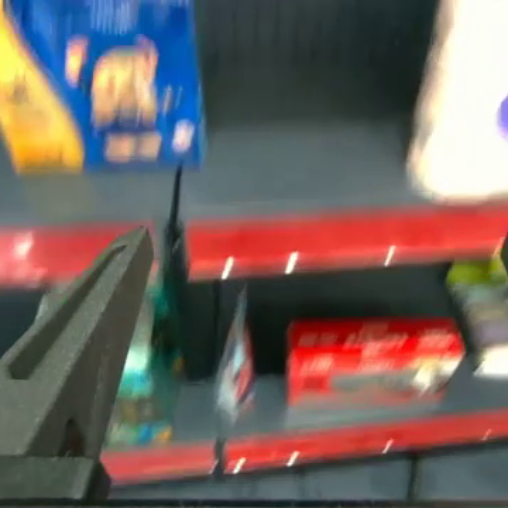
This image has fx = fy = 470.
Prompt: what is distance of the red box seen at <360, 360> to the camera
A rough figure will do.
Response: 62 cm

